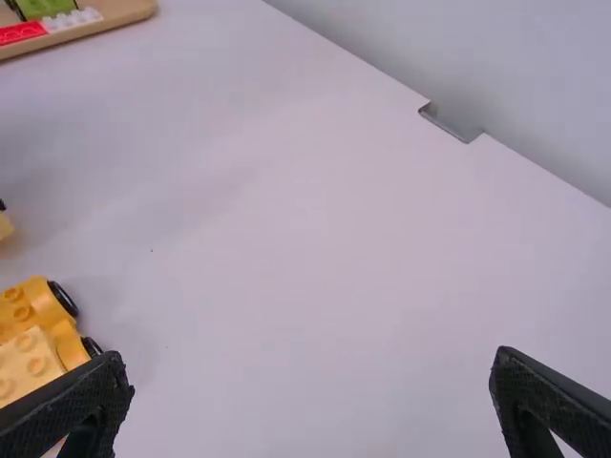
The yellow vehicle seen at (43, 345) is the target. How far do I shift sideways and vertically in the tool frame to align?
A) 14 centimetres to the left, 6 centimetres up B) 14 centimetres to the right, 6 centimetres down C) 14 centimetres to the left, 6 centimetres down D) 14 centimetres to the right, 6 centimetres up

C

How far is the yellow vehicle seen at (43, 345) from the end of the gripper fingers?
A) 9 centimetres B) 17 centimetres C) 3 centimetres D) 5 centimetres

B

